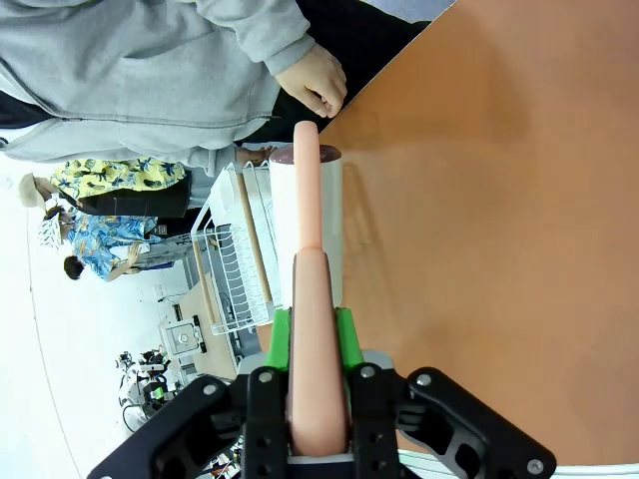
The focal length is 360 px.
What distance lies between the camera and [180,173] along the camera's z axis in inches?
68.22

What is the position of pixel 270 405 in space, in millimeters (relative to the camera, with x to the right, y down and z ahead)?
(-15, 49, 102)

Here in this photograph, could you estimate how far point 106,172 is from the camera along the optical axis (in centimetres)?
152.5

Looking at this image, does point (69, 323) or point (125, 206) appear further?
point (69, 323)

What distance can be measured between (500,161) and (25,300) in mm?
4808

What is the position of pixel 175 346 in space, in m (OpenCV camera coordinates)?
(-0.952, 0.664, 2.195)

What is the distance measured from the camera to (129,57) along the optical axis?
17.72 inches

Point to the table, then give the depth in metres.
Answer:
[479,200], 0.404 metres

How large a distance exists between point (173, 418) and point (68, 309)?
4739 mm

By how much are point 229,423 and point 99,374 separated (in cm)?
470.7

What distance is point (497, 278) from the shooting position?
0.396 metres

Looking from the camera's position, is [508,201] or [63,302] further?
[63,302]

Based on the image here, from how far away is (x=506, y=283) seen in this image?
386 mm

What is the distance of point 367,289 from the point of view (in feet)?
1.970

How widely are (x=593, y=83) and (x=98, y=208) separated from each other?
1943 mm

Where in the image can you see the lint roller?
(311,221)

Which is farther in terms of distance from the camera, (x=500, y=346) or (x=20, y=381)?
(x=20, y=381)

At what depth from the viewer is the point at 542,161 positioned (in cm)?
32.8

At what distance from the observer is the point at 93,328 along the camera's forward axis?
12.509ft
